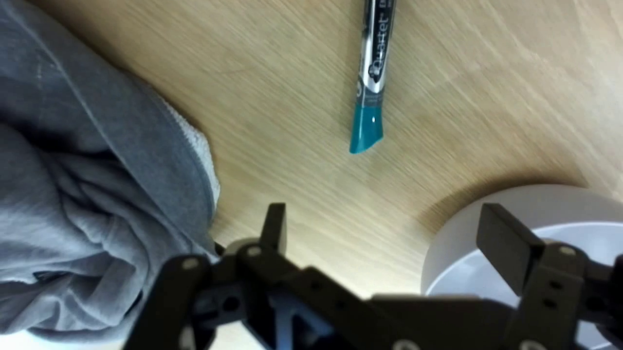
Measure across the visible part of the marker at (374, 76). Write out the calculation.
True span ~ 1.5 cm
Endpoints: (358, 75), (385, 78)
Apparent span = sqrt((385 - 358)**2 + (78 - 75)**2) = 27 px
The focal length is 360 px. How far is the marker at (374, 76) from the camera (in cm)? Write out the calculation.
Distance from the camera = focal length * true span / apparent span = 360 * 1.5 / 27 = 20.0 cm
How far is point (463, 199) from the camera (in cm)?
27.7
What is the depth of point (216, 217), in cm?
30.2
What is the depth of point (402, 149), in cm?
24.9
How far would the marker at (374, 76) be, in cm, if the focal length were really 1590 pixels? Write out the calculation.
Distance from the camera = focal length * true span / apparent span = 1590 * 1.5 / 27 = 88.3 cm
